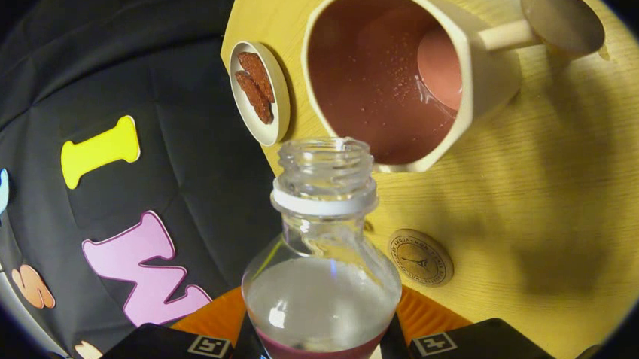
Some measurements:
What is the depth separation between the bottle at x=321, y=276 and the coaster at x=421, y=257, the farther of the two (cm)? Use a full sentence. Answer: In this image, the coaster at x=421, y=257 is behind the bottle at x=321, y=276 by roughly 18.2cm.
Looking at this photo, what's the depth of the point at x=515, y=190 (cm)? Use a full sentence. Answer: The distance from the camera to the point at x=515, y=190 is 13.5cm.
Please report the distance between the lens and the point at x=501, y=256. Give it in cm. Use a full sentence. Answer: Measured from the camera, the point at x=501, y=256 is 16.7cm away.
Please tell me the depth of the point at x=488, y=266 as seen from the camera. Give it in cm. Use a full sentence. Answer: The point at x=488, y=266 is at a depth of 18.6cm.
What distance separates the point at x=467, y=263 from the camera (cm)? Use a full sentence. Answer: The depth of the point at x=467, y=263 is 20.9cm.
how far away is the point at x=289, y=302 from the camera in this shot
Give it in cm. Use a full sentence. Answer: Relative to the camera, the point at x=289, y=302 sits at a depth of 7.4cm.
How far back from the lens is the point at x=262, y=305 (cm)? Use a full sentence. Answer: Measured from the camera, the point at x=262, y=305 is 7.8cm away.
